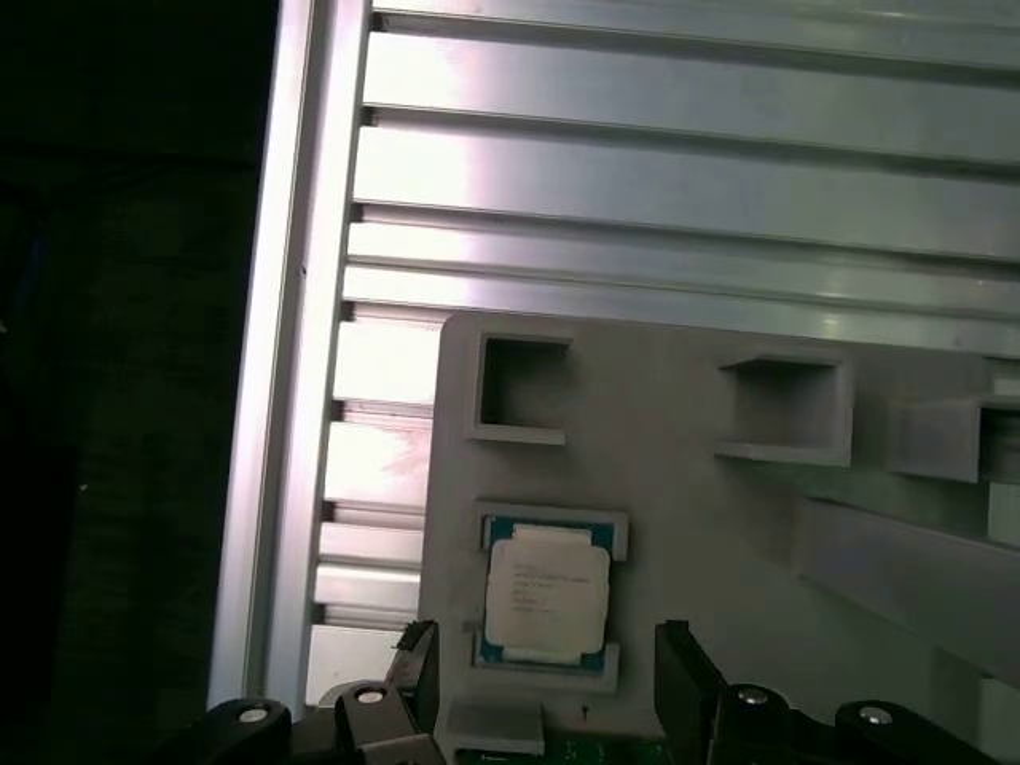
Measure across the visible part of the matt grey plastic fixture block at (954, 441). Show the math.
Physical size ≈ 2.6 cm
Edge pixels: (954, 400), (954, 478)
Size in the image = 478 - 400 = 78 px
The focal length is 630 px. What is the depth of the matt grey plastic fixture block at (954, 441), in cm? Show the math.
Distance from the camera = focal length × physical size / size in the image = 630 × 2.6 / 78 = 21.0 cm
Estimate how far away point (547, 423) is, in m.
0.24
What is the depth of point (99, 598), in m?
1.07
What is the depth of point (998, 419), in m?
0.22
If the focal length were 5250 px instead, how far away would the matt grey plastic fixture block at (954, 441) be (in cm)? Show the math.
Distance from the camera = focal length × physical size / size in the image = 5250 × 2.6 / 78 = 175.0 cm
